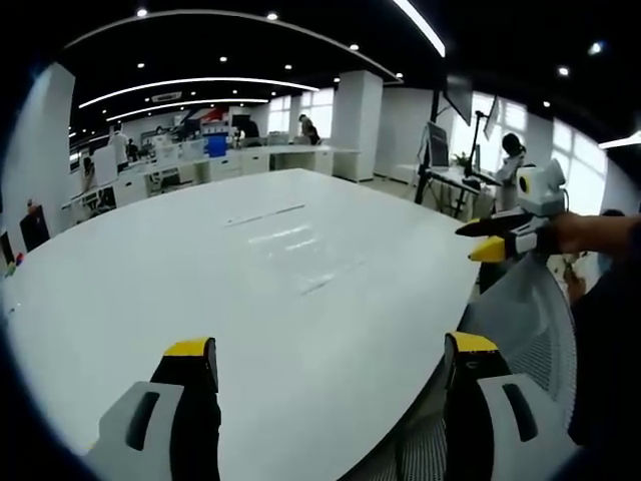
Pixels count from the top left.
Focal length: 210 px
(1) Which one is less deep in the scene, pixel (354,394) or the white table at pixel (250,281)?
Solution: Pixel (354,394).
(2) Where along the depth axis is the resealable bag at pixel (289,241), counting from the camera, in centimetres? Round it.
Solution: Roughly 51 cm.
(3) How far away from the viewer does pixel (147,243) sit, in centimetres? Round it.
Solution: Roughly 44 cm.
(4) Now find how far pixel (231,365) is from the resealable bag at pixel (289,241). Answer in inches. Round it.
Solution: Roughly 13 in.
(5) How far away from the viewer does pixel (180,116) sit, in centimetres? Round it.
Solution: Roughly 444 cm.
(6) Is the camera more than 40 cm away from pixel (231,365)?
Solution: No.
